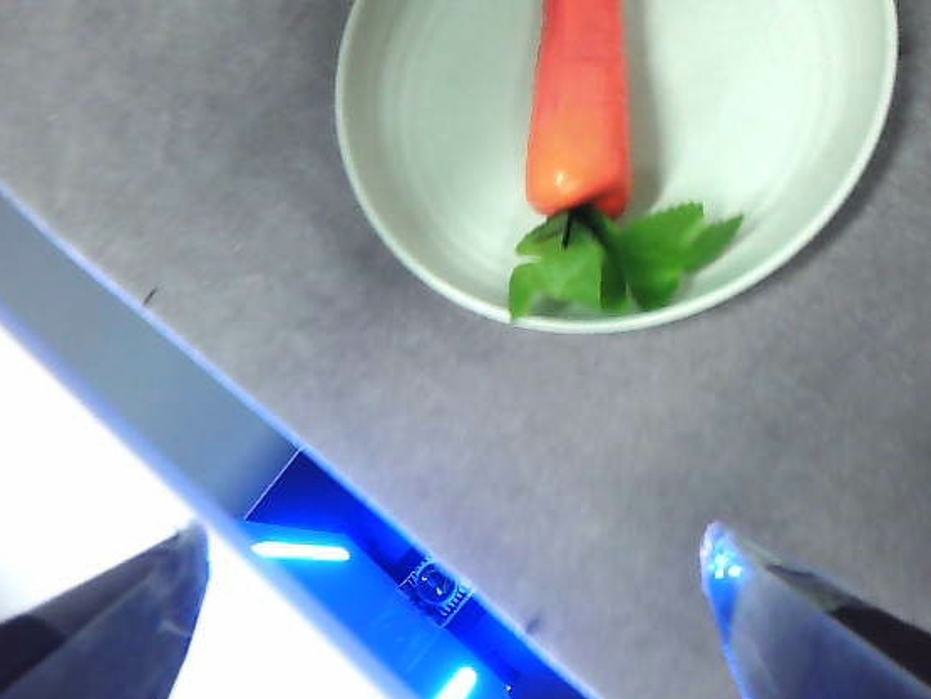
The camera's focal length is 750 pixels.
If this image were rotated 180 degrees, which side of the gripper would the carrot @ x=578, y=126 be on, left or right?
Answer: left
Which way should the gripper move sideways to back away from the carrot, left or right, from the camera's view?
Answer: left
